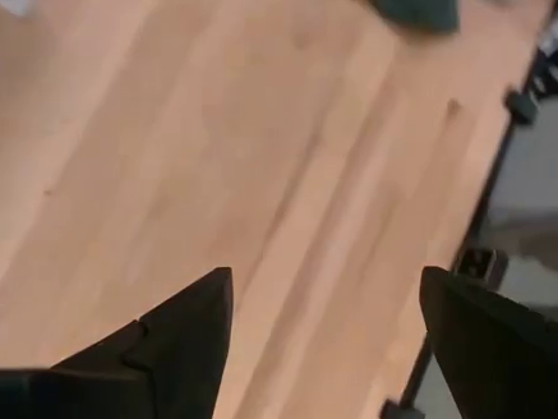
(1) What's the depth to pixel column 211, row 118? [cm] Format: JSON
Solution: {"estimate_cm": 39.0}
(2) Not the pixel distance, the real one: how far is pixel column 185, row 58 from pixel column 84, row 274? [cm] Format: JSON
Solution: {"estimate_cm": 21.1}
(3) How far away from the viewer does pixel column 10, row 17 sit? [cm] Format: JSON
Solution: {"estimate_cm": 33.1}
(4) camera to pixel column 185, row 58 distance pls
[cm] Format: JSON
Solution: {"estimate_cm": 38.0}
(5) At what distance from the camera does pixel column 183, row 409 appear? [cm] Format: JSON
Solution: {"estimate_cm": 7.1}
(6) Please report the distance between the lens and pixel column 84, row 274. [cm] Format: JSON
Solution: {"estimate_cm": 35.3}
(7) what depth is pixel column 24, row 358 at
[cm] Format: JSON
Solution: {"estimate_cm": 33.8}
